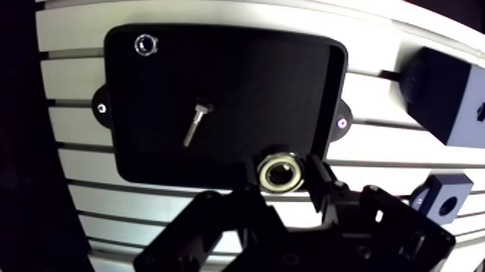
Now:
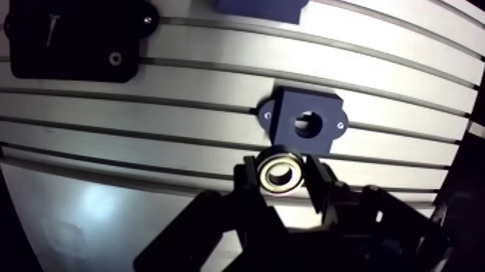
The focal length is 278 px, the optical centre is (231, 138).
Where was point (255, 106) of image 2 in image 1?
[410, 193]
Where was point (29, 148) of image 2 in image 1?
[136, 245]
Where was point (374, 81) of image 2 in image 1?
out of view
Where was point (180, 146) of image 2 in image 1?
hidden
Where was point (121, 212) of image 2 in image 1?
out of view
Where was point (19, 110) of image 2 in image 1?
[122, 209]
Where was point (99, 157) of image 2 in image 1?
hidden
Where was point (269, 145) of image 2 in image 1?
hidden
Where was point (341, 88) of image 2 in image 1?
[468, 167]
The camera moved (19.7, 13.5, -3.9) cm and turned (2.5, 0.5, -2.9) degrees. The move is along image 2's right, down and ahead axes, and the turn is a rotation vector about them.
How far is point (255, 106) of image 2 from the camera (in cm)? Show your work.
Same point in image 1: (410, 193)
Lens distortion: too large to triangulate
Depth by eye ~ 33.7 cm
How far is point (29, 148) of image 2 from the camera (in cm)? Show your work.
Same point in image 1: (136, 245)
Lens distortion: too large to triangulate
Depth by eye ~ 37.1 cm
